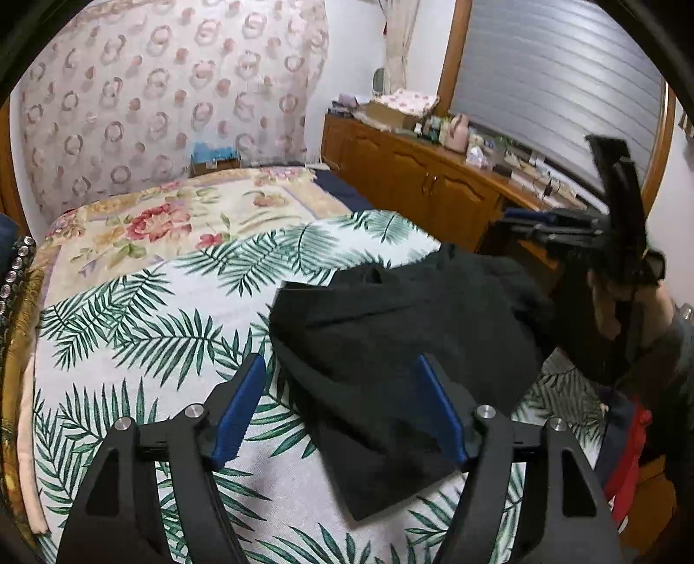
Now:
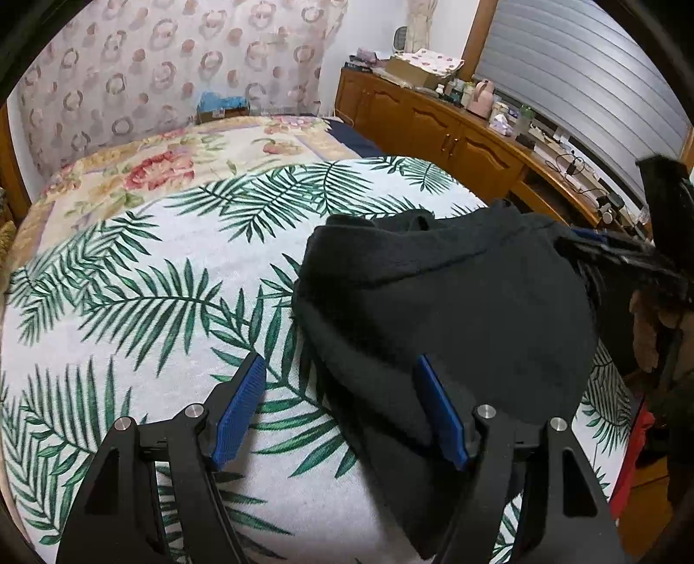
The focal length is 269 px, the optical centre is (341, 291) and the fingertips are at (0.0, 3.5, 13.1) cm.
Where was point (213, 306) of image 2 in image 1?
[216, 343]
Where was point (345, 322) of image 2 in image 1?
[306, 355]
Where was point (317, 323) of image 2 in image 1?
[288, 354]
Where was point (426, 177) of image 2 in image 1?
[387, 229]
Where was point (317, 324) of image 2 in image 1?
[288, 355]
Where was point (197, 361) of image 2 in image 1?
[206, 380]
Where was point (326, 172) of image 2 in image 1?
[301, 234]
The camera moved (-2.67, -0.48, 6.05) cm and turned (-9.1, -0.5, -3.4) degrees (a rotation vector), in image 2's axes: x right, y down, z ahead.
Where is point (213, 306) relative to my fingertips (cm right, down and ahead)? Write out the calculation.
In image 1: (216, 343)
Lens distortion: too large to triangulate
Depth ≈ 14.2 cm
Right of the camera ≈ -7.3 cm
Down from the camera ≈ 0.9 cm
Offset = (right, down, depth) - fingertips = (-7.3, 0.9, 14.2) - (0.0, 3.5, 13.1) = (-7.3, -2.6, 1.1) cm
Would the fingertips close on that exact spot? no
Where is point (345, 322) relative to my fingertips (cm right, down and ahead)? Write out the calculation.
In image 1: (306, 355)
Lens distortion: small
Without the rotation = (306, 355) rotated by (9.1, 0.5, 3.4) degrees = (307, 309)
Disparity in x = 307 - 345 = -38 px
Pixels from centre = 307 - 341 = -34 px
Depth = (focal length * move right - pixels from centre * move ahead) / disparity = (269 * (-2.67) - (-34) * 6.05) / (-38) = (-718.23 - (-205.7)) / (-38) = -512.53 / (-38) = 13.5 cm
Right of the camera = (x - centre x) * depth / focal length = (345 - 341) * 13.5 / 269 = 0.2 cm
Down from the camera = (y - centre y) * depth / focal length = (322 - 291) * 13.5 / 269 = 1.6 cm
Offset = (right, down, depth) - fingertips = (0.2, 1.6, 13.5) - (0.0, 3.5, 13.1) = (0.2, -1.9, 0.4) cm
Would the fingertips close on that exact spot? maybe
